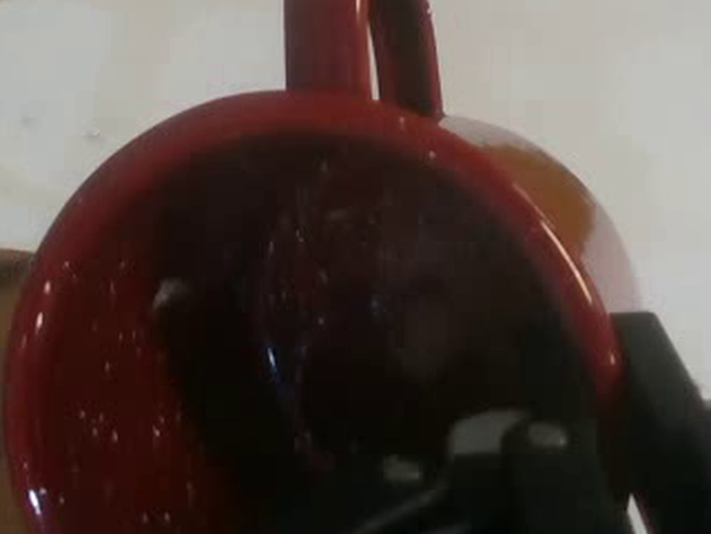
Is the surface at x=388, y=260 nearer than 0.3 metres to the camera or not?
yes
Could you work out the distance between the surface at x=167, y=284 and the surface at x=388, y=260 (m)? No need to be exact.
about 0.04 metres
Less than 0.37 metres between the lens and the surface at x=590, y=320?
yes
